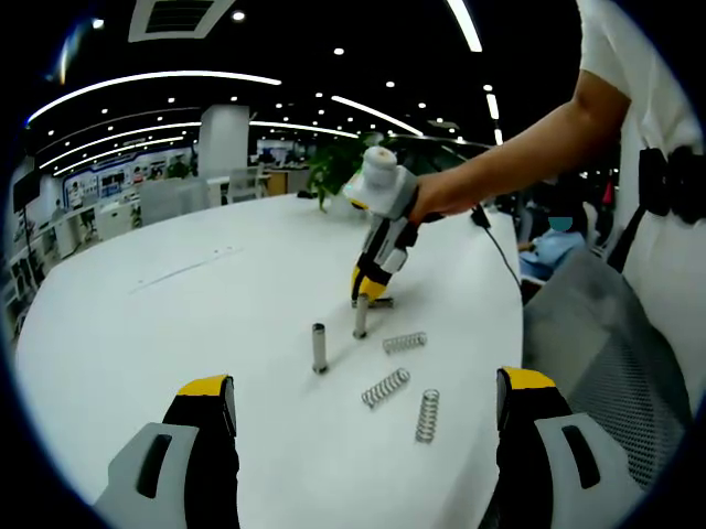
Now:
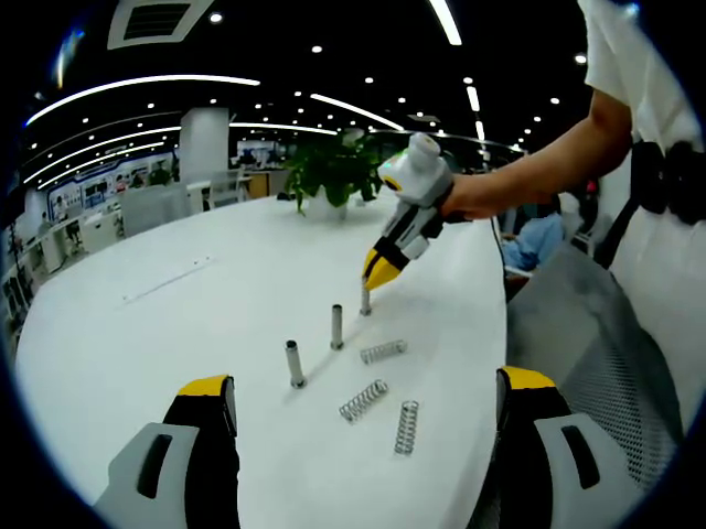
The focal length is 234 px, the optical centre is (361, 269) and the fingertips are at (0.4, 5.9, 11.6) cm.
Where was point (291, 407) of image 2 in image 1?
[311, 394]
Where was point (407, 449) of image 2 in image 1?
[428, 437]
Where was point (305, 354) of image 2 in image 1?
[329, 339]
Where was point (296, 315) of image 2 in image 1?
[311, 306]
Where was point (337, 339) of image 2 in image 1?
[360, 329]
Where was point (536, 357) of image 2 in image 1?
[550, 359]
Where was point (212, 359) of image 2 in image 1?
[223, 352]
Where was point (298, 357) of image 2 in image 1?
[324, 341]
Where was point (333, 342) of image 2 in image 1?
[356, 331]
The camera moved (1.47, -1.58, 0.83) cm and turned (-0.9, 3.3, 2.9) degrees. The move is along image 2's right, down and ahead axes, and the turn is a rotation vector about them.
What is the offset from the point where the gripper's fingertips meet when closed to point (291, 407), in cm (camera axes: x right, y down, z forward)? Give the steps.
Same point in image 1: (311, 394)
Lens distortion: too large to triangulate
Depth by eye ~ 19.1 cm
Right of the camera ~ -6.8 cm
Down from the camera ~ 13.4 cm
From the fingertips = (right, down, depth) - fingertips = (-6.8, 13.4, 19.1) - (0.4, 5.9, 11.6) = (-7.2, 7.5, 7.5) cm
Would the fingertips close on that exact spot? no
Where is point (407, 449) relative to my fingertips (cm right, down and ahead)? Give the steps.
Same point in image 1: (428, 437)
Lens distortion: too large to triangulate
Depth by eye ~ 15.6 cm
Right of the camera ~ 4.0 cm
Down from the camera ~ 15.8 cm
From the fingertips = (right, down, depth) - fingertips = (4.0, 15.8, 15.6) - (0.4, 5.9, 11.6) = (3.6, 9.9, 4.0) cm
Would the fingertips close on that exact spot? no
